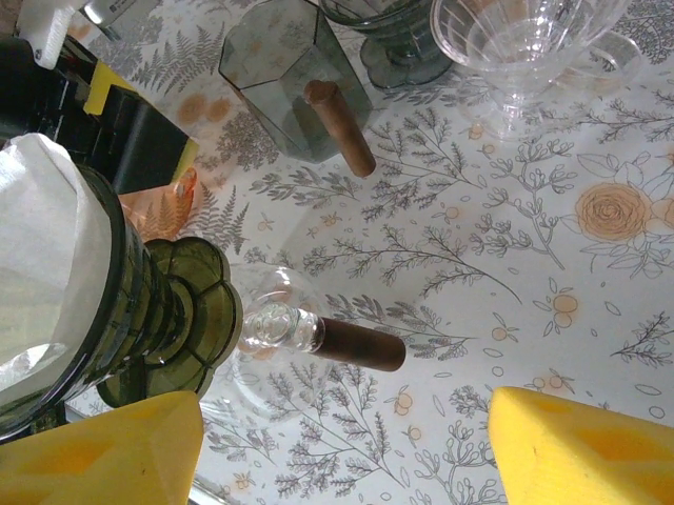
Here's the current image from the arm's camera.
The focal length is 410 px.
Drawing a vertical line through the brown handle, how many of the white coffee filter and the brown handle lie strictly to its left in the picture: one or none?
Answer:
one
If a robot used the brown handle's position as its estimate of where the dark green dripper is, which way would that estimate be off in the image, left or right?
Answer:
right
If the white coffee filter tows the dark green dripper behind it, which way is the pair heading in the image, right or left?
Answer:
left
